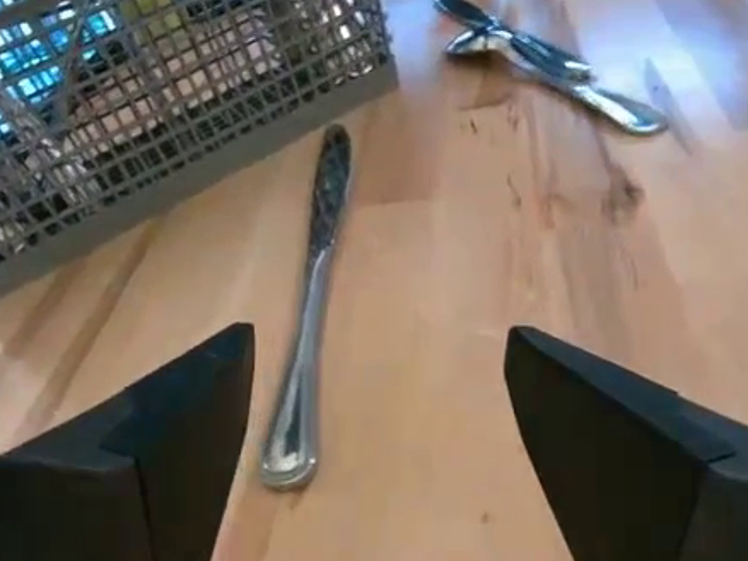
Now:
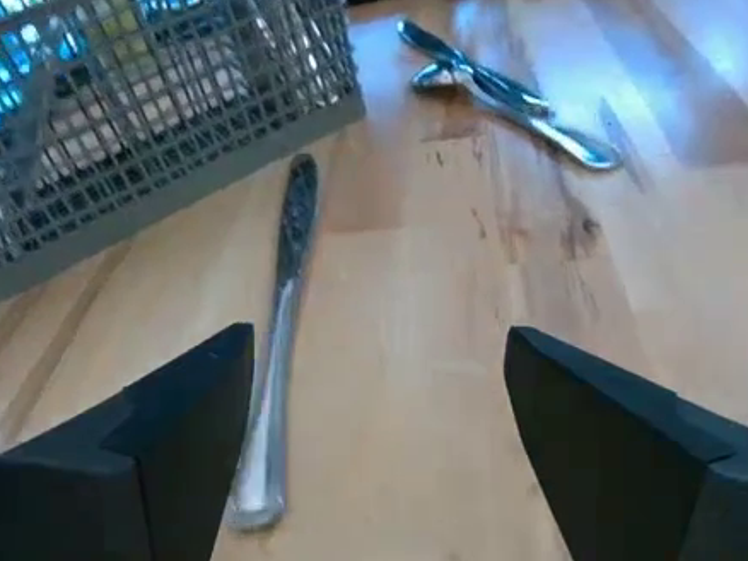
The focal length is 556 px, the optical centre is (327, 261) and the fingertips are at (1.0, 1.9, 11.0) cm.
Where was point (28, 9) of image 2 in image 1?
out of view
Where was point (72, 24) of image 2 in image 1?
[106, 0]
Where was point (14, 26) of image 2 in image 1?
[50, 3]
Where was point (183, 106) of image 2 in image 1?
[216, 80]
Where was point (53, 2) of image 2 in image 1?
out of view
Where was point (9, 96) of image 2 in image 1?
[48, 73]
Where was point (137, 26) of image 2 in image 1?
[170, 0]
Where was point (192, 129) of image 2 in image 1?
[225, 102]
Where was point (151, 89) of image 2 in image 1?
[184, 64]
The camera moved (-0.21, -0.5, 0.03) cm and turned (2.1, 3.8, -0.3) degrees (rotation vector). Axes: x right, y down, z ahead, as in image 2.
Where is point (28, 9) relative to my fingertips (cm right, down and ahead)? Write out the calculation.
Match in image 1: out of view, so can't triangulate
Depth by eye ≈ 26.7 cm
Right of the camera ≈ -14.6 cm
Down from the camera ≈ -12.3 cm
Offset = (right, down, depth) - fingertips = (-14.6, -12.3, 26.7) - (1.0, 1.9, 11.0) = (-15.6, -14.2, 15.7) cm
Between the fingers? no
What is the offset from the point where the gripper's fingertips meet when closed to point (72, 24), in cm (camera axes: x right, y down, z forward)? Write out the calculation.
Match in image 1: (106, 0)
Lens distortion: small
Corrected for the turn = (106, 0) rotated by (-2.1, -3.8, 0.3) degrees = (68, 16)
Parallax in y = 16 - 24 = -8 px, too small to triangulate
Depth by eye ≈ 28.0 cm
Right of the camera ≈ -13.0 cm
Down from the camera ≈ -12.1 cm
Offset = (right, down, depth) - fingertips = (-13.0, -12.1, 28.0) - (1.0, 1.9, 11.0) = (-14.0, -14.0, 17.0) cm
Between the fingers? no
